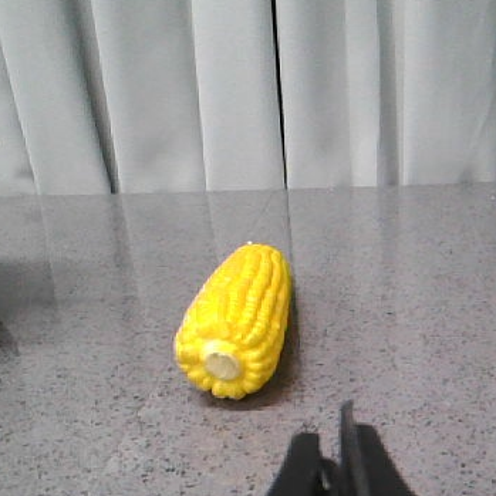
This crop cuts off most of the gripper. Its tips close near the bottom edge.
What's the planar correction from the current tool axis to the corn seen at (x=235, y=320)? 4.6 centimeters to the left; 5.8 centimeters down
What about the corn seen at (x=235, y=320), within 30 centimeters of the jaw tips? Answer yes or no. yes
